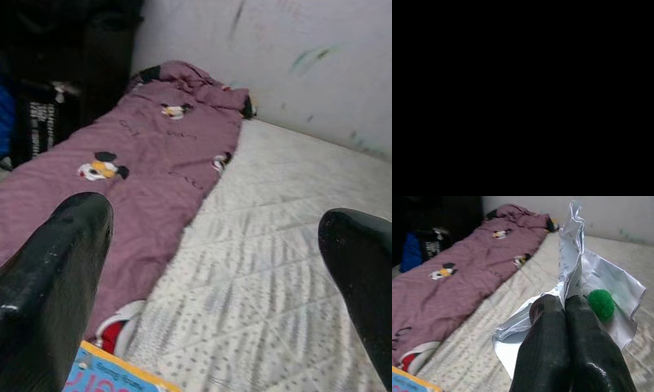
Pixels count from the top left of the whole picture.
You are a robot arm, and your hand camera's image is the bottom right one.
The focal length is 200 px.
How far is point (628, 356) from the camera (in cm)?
55.8
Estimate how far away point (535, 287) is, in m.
0.815
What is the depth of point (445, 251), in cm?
100.5
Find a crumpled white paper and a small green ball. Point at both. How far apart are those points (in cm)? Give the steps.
Crumpled white paper: pixel (605, 279), depth ≈ 12.3 cm
Small green ball: pixel (601, 304), depth ≈ 11.8 cm
Difference across the image ≈ 1.6 cm
Depth difference = 12.3 - 11.8 = 0.5 cm
Distance = √(difference across the image² + depth difference²) = √(1.6² + 0.5²) = 1.7 cm
